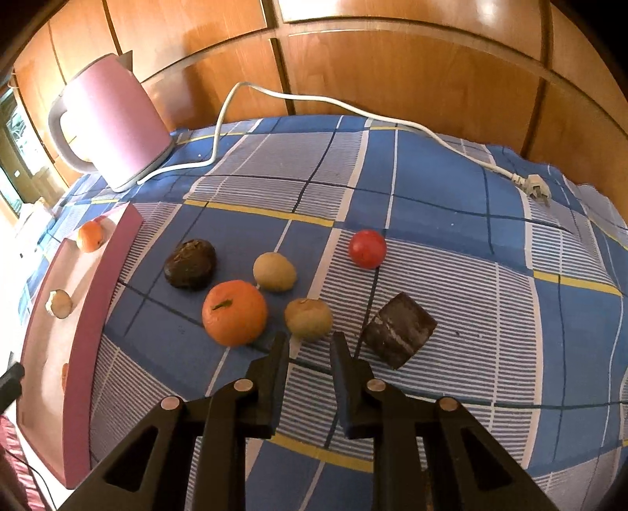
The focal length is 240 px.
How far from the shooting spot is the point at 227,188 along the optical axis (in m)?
0.23

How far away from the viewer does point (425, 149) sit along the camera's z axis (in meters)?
0.20

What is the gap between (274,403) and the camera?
0.07m

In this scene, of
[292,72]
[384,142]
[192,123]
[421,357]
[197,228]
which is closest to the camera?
[421,357]

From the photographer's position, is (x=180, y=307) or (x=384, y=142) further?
(x=384, y=142)

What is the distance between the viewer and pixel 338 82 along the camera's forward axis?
0.856ft

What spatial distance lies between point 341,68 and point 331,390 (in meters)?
0.37

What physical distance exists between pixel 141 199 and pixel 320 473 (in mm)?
344

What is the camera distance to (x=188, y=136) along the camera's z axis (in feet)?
1.12

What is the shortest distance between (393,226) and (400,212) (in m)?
0.02

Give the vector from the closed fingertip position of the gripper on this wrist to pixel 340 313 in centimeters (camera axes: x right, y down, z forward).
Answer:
(1.8, -1.3, 1.6)

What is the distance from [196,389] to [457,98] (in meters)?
0.42

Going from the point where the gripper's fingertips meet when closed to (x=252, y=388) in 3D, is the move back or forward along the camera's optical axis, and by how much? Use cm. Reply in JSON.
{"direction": "back", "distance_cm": 5.7}

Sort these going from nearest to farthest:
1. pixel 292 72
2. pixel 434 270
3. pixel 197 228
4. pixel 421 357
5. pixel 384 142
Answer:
pixel 421 357 → pixel 434 270 → pixel 197 228 → pixel 384 142 → pixel 292 72

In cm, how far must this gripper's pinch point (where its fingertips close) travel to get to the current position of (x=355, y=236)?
7.1

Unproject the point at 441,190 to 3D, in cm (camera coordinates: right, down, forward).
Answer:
(12.0, -7.6, 18.6)

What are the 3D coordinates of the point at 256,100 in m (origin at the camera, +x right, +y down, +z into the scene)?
(-0.087, -0.287, 0.317)

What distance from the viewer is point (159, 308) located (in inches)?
6.31

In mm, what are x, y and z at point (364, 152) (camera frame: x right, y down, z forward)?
(59, -129, 229)

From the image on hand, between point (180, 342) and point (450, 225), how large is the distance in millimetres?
220

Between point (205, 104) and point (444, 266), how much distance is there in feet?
1.52

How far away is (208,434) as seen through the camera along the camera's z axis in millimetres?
51

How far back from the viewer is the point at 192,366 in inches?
5.28

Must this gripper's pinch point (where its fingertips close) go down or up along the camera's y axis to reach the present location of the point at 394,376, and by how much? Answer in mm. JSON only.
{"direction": "down", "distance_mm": 20}

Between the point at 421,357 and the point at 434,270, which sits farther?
the point at 434,270

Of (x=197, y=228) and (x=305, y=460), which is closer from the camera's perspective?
(x=305, y=460)

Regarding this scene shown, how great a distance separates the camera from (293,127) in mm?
284
